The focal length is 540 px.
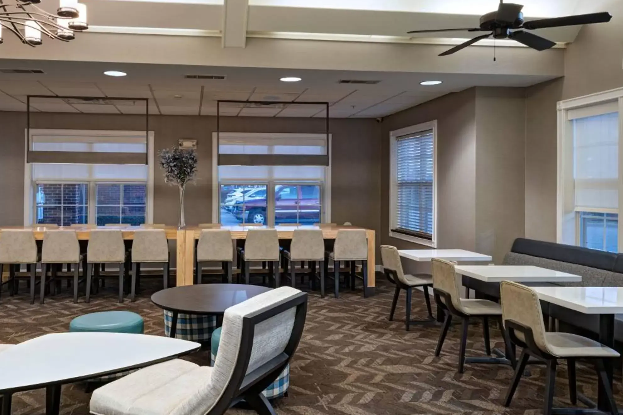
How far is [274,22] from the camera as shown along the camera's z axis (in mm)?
5170

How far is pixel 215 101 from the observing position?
7.76 m

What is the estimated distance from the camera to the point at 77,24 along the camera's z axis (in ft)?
12.0

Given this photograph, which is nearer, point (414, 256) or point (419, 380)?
point (419, 380)

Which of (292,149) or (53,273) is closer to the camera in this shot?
(53,273)

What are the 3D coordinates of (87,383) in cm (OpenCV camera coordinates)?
(-155, 122, 358)

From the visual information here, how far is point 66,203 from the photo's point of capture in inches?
345

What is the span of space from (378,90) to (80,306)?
447 cm

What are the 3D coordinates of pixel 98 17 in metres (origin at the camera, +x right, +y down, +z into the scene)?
(-1.98, -1.76, 4.93)

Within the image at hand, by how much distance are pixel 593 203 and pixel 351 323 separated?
106 inches

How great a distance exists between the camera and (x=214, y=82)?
607 centimetres

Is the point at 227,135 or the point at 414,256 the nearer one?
the point at 414,256

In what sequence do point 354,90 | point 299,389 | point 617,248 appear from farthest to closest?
point 354,90, point 617,248, point 299,389

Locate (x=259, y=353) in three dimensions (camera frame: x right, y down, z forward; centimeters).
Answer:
(-24, 66, 240)

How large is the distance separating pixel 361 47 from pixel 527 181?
8.63 feet

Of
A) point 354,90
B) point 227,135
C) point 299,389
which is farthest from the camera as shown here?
point 227,135

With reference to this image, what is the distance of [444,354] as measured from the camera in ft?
15.3

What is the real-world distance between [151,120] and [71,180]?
167 centimetres

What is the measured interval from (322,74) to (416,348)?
9.68 feet

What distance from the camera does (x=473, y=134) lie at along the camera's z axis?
6566 mm

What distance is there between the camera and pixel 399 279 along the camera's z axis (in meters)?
5.55

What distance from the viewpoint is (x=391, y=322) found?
5.76 metres

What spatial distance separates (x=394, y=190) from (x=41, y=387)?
291 inches
